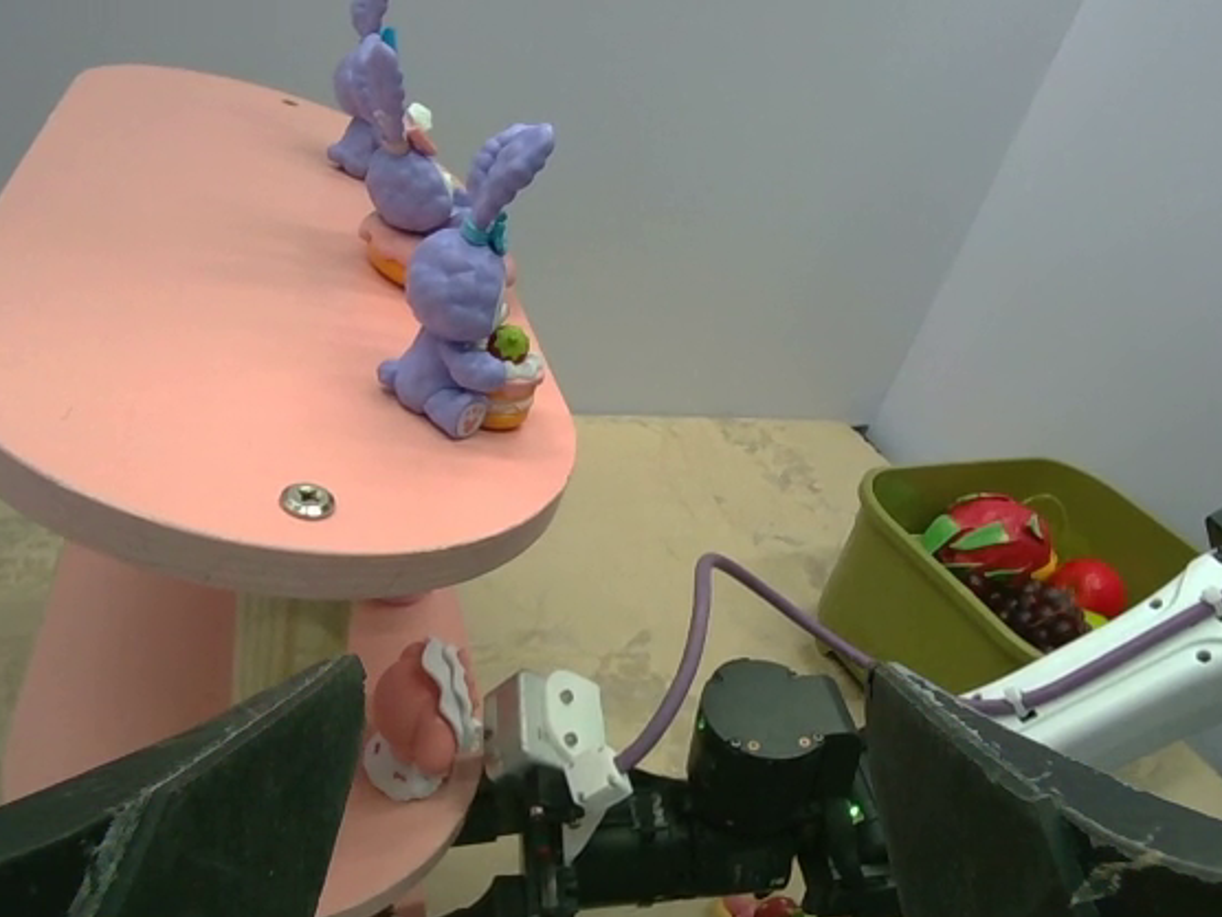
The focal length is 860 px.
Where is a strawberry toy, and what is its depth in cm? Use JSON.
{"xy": [992, 537], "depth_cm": 82.2}
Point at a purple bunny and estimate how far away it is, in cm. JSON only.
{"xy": [447, 374], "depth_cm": 25.7}
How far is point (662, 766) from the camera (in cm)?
65.1
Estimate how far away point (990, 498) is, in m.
0.86
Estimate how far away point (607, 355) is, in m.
1.01
